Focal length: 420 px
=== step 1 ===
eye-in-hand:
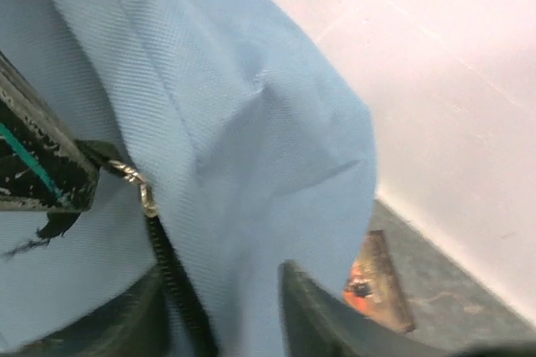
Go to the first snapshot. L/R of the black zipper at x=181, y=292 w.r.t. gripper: left
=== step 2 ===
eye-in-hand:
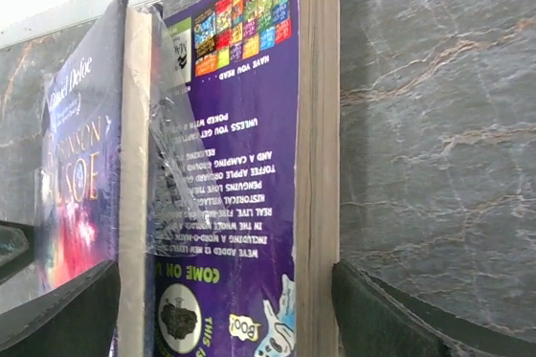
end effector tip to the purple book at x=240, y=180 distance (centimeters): 3.2
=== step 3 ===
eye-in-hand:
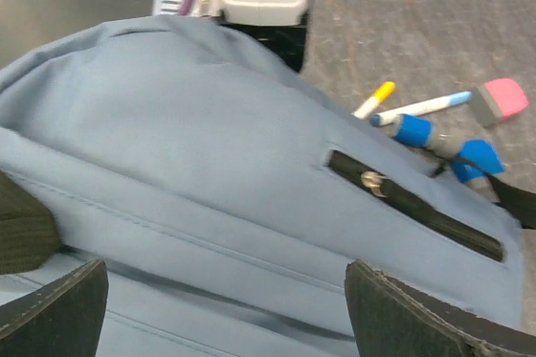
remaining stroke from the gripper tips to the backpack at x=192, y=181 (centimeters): 7.8
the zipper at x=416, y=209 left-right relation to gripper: right
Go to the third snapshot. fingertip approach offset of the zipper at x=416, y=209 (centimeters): 9.2
